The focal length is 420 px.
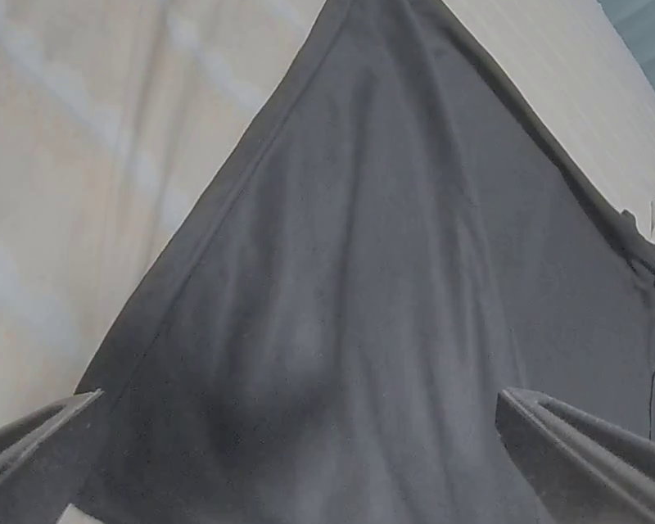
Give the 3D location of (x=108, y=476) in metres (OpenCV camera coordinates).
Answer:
(-0.076, 0.079, 0.137)

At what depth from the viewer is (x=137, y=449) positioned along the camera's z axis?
145 millimetres

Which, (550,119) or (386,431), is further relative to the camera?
(550,119)

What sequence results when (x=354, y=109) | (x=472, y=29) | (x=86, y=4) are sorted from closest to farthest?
1. (x=86, y=4)
2. (x=354, y=109)
3. (x=472, y=29)

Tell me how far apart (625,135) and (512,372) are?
614mm

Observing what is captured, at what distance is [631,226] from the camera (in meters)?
0.45

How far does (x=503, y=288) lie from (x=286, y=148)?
18.6 cm

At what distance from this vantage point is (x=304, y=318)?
0.649ft

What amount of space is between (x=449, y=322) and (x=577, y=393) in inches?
6.81

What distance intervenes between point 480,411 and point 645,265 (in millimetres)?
370

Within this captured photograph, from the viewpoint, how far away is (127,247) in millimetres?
162

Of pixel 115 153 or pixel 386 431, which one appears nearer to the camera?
pixel 115 153

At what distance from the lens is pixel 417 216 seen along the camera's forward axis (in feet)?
0.85

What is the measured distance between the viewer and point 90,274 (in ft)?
0.50

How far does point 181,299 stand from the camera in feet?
0.54

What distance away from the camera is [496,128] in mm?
345

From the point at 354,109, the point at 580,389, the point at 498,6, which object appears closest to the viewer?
the point at 354,109

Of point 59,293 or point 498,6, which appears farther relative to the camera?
point 498,6

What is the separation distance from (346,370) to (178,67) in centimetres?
16.9

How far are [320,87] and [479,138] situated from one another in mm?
154

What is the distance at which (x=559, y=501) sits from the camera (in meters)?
0.07

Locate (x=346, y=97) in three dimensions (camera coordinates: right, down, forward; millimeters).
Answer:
(12, -99, 246)

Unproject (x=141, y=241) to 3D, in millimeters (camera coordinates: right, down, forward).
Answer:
(-76, -7, 166)
